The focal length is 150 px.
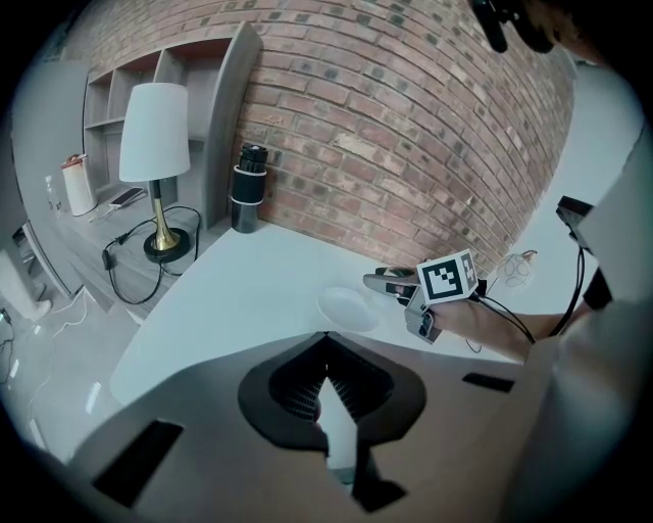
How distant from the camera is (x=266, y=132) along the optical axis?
14.65 inches

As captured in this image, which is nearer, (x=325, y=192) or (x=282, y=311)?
(x=282, y=311)

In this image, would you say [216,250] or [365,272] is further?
[365,272]

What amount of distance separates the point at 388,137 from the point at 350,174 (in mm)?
162

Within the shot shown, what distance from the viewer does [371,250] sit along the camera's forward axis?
0.610m

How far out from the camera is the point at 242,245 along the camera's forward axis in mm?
413

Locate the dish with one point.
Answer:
(345,303)

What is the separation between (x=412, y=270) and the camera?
0.318 meters

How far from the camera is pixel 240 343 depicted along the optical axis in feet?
0.753

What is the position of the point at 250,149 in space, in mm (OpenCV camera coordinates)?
(-185, -273, 314)

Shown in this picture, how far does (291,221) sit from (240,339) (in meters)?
0.424

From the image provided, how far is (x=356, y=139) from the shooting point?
15.01 inches

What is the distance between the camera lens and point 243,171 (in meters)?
0.336

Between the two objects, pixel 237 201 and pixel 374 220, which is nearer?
pixel 237 201

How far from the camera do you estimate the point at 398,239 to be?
0.573 metres

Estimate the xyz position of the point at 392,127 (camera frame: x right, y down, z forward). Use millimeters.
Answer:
(197, -388, 349)

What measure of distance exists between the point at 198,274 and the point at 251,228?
22.1 centimetres

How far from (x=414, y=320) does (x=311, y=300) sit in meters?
0.226
